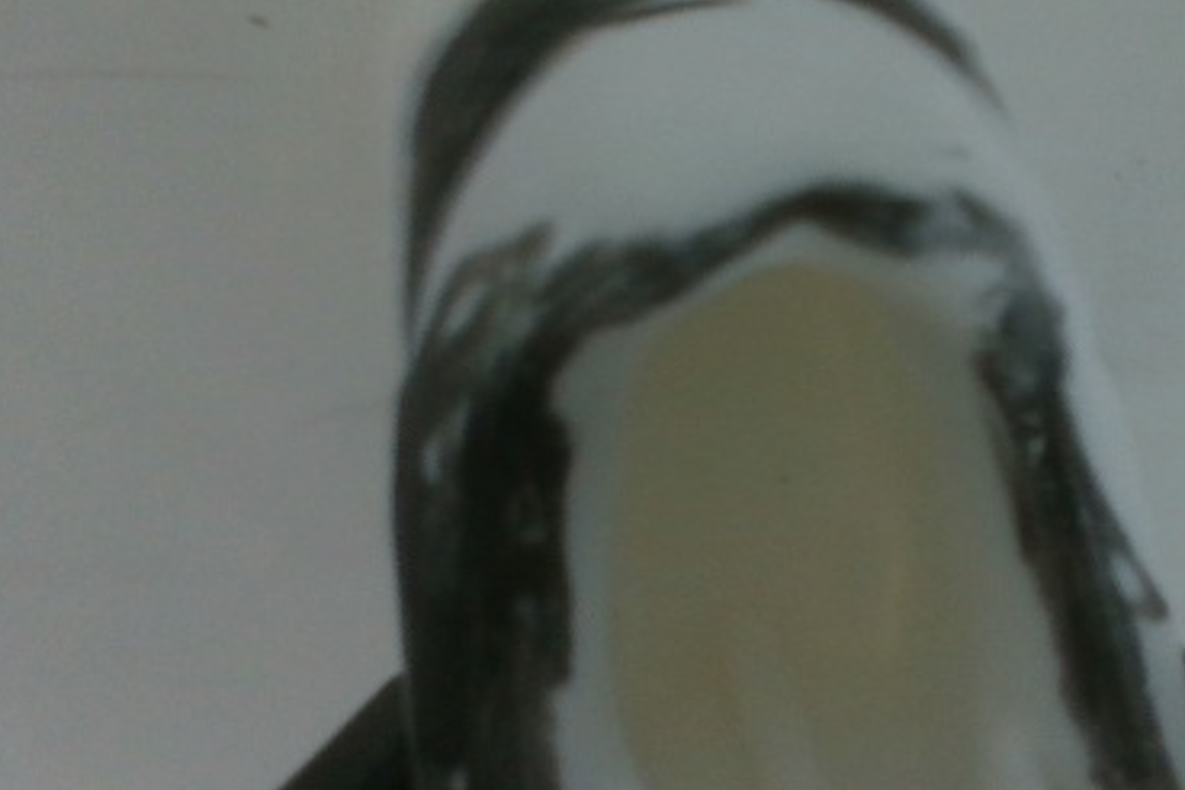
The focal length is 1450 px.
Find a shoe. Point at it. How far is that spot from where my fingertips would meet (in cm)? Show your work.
Where the fingertips would meet: at (813, 761), depth ≈ 11.9 cm
Shoe: at (804, 756), depth ≈ 10.3 cm
Ahead = object depth - fingertip depth = 10.3 - 11.9 = -1.6 cm
Right of the fingertips ≈ -0.1 cm
Down from the fingertips ≈ -0.4 cm
Total distance = √(ahead² + right² + down²) = √((-1.6)² + (-0.1)² + (-0.4)²) = 1.7 cm
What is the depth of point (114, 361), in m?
0.128
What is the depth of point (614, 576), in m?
0.110
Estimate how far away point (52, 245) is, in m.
0.124
